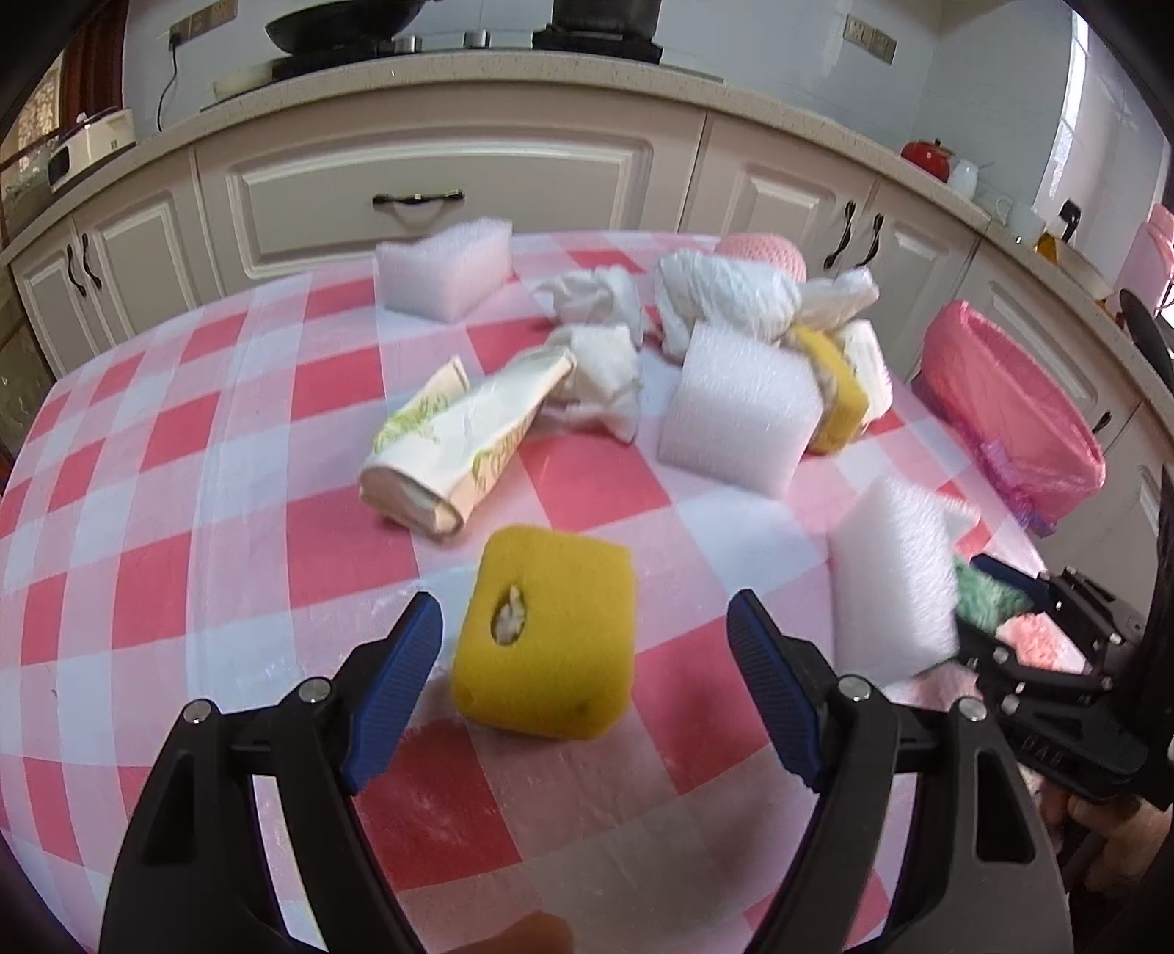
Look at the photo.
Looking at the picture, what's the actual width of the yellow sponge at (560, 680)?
5.3 cm.
